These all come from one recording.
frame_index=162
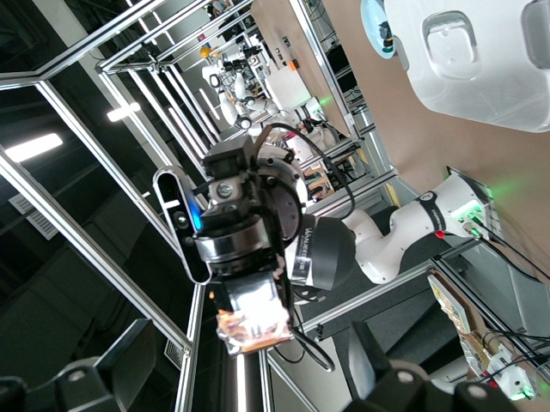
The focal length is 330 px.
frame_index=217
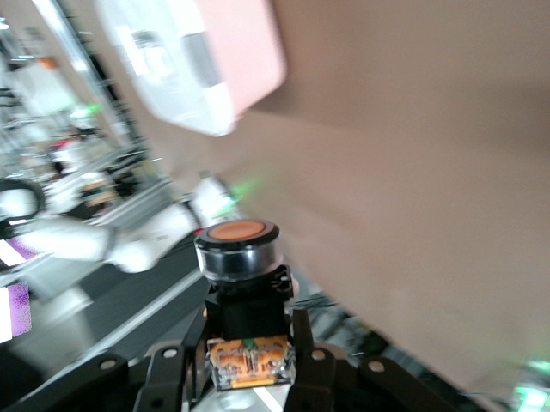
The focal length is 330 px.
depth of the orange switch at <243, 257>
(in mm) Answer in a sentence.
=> The range from the camera to the orange switch at <243, 257> is 122 millimetres.
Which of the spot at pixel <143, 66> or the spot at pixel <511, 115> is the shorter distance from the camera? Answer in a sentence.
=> Looking at the spot at pixel <143, 66> and the spot at pixel <511, 115>, what sits nearer the lens is the spot at pixel <511, 115>.
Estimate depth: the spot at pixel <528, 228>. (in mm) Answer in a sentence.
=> The spot at pixel <528, 228> appears at a camera distance of 383 millimetres.
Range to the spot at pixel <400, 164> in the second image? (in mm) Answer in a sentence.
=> The spot at pixel <400, 164> in the second image is at a depth of 476 millimetres.
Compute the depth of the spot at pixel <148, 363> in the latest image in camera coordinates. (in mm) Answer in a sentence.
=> Looking through the camera, the spot at pixel <148, 363> in the latest image is about 117 millimetres away.
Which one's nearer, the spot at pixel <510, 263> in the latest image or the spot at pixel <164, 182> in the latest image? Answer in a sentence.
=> Between the spot at pixel <164, 182> in the latest image and the spot at pixel <510, 263> in the latest image, the nearer to the camera turns out to be the spot at pixel <510, 263> in the latest image.
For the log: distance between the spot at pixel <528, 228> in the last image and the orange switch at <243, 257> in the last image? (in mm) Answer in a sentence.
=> Between the spot at pixel <528, 228> in the last image and the orange switch at <243, 257> in the last image, the distance is 400 millimetres.
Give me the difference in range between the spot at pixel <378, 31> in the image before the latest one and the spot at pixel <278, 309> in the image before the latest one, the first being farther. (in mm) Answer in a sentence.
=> Relative to the spot at pixel <278, 309> in the image before the latest one, the spot at pixel <378, 31> in the image before the latest one is further back by 754 millimetres.
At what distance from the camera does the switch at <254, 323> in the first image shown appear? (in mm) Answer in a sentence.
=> In camera coordinates, the switch at <254, 323> in the first image shown has a depth of 261 millimetres.
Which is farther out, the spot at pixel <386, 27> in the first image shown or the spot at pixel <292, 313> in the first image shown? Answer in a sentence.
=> Of the spot at pixel <386, 27> in the first image shown and the spot at pixel <292, 313> in the first image shown, the one sitting further away is the spot at pixel <386, 27> in the first image shown.
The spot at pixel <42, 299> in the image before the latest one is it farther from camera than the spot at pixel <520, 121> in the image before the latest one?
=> yes
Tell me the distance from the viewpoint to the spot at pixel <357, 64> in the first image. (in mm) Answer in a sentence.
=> The photo places the spot at pixel <357, 64> in the first image at a depth of 1405 millimetres.
